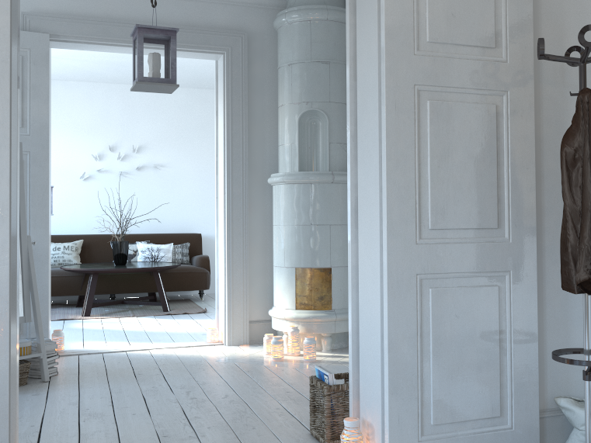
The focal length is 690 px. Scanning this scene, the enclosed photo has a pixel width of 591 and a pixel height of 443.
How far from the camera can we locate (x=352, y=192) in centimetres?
289

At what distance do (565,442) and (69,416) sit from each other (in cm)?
238

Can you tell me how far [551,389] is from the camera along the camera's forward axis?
9.36 ft

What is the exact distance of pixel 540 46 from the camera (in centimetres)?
251

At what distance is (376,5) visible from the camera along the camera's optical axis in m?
2.64

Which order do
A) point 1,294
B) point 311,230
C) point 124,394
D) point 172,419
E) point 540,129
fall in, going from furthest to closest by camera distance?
point 311,230 → point 124,394 → point 172,419 → point 540,129 → point 1,294

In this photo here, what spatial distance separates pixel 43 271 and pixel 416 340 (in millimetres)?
3343

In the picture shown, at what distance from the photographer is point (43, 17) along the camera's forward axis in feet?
16.7

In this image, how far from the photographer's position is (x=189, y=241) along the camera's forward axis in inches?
360

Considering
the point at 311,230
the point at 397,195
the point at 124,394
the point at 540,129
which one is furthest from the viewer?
the point at 311,230

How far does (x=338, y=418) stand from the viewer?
299cm

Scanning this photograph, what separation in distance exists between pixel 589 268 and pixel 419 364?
2.32 feet

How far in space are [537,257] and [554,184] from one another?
0.32 m

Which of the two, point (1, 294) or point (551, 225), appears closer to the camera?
point (1, 294)

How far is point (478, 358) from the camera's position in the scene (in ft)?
8.70

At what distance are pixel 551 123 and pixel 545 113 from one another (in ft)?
0.16

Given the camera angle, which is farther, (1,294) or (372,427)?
(372,427)

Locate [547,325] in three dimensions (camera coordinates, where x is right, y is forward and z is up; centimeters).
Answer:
(106, 285, -44)

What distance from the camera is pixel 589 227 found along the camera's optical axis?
7.84 ft

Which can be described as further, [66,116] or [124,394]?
[66,116]

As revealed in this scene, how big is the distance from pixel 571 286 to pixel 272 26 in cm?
386

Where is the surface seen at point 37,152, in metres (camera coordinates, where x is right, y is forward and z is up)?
(-1.84, 5.03, 0.50)

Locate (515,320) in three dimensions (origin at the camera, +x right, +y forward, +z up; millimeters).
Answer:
(873, 2702, -395)
